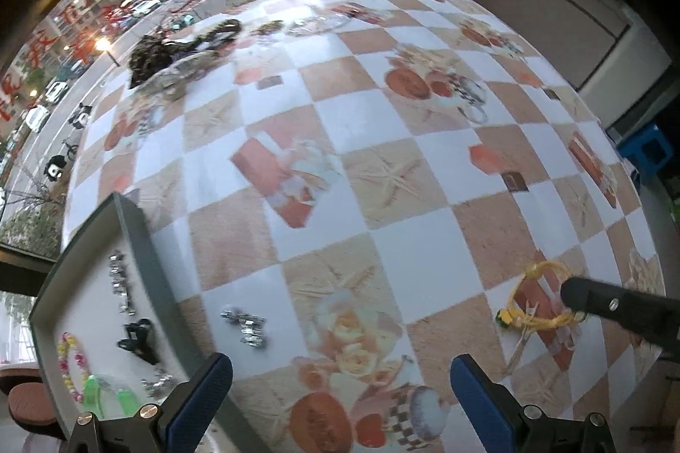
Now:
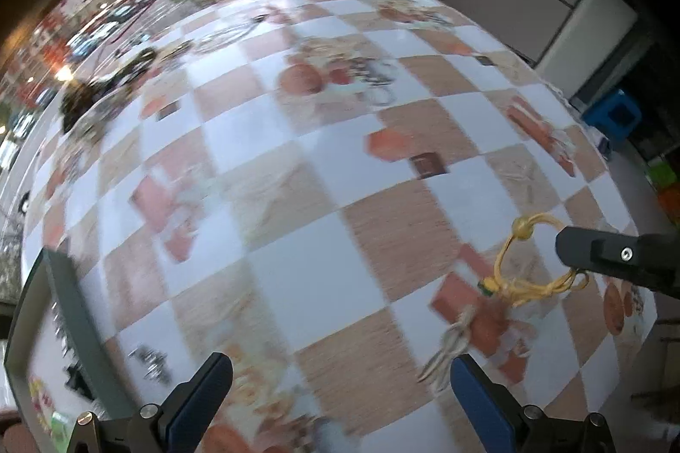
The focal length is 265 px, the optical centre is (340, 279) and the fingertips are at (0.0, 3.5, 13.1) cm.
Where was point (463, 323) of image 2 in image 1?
[534, 315]
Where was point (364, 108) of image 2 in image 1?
[465, 122]
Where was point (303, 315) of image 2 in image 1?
[417, 291]
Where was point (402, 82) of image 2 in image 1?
[491, 105]
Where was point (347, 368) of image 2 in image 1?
[447, 342]
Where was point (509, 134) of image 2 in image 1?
[570, 165]
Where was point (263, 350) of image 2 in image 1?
[377, 320]
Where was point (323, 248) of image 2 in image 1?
[437, 236]
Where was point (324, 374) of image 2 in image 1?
[429, 347]
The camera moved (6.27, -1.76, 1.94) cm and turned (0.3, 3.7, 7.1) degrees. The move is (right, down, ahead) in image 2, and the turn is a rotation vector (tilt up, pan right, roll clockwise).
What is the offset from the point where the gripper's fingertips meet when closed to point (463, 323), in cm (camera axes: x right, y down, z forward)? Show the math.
In image 1: (534, 315)
Lens distortion: too large to triangulate
Estimated depth ~ 15.4 cm
Right of the camera ~ 7.8 cm
Down from the camera ~ 2.8 cm
From the fingertips = (right, down, depth) - fingertips = (7.8, 2.8, 15.4) - (0.0, 3.5, 13.1) = (7.8, -0.7, 2.3) cm
If I closed now, would that point be between the fingertips? no
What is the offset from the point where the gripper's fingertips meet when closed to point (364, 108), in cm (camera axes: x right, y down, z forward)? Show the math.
In image 1: (465, 122)
Lens distortion: too large to triangulate
Estimated depth ~ 17.8 cm
Right of the camera ~ 1.9 cm
Down from the camera ~ -13.6 cm
From the fingertips = (right, down, depth) - fingertips = (1.9, -13.6, 17.8) - (0.0, 3.5, 13.1) = (1.9, -17.1, 4.7) cm
If I closed now, would that point be between the fingertips? no
